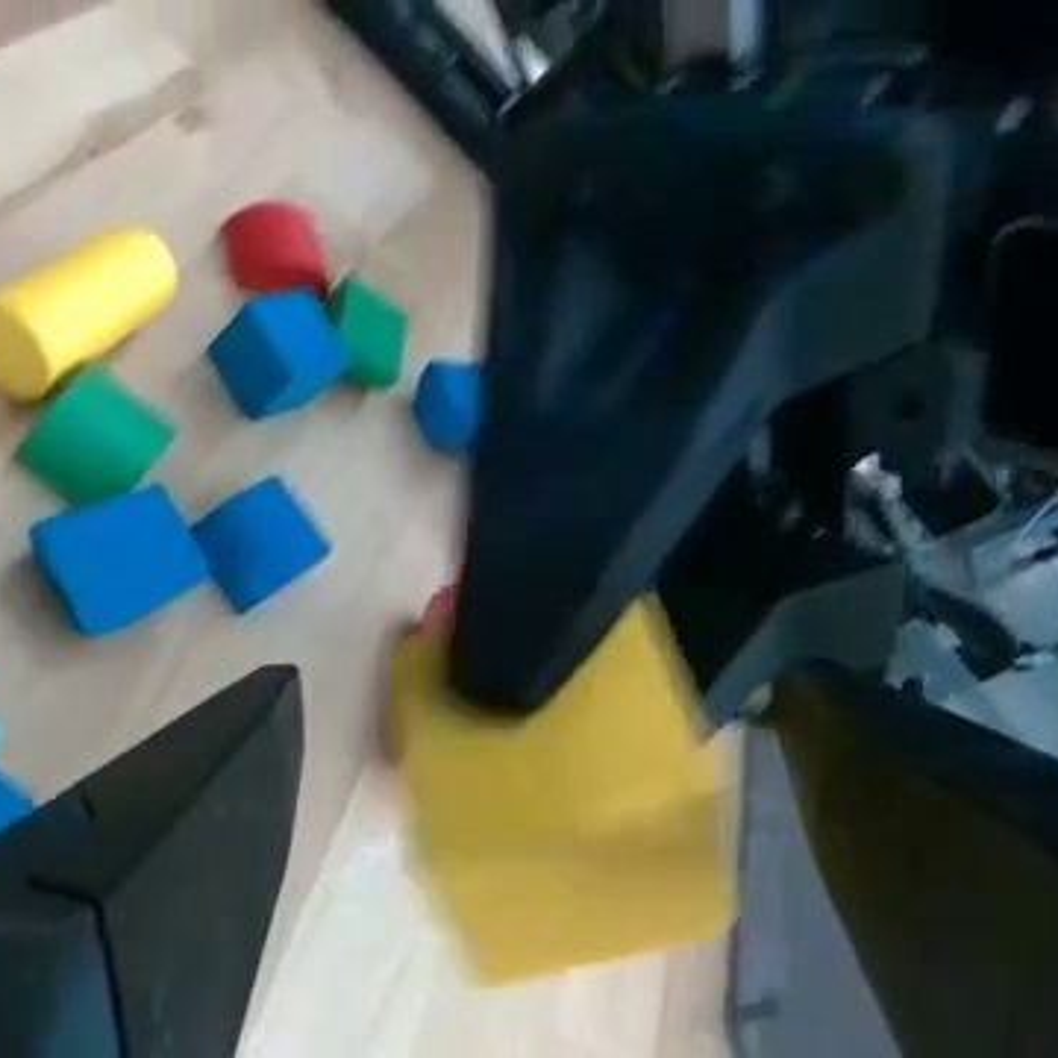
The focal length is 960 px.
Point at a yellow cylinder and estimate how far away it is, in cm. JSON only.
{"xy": [63, 312], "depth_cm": 25.7}
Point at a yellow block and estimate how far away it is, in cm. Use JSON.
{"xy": [571, 836], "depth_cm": 9.4}
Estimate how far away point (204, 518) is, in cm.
28.1
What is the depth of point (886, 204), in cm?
10.6
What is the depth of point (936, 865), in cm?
7.2
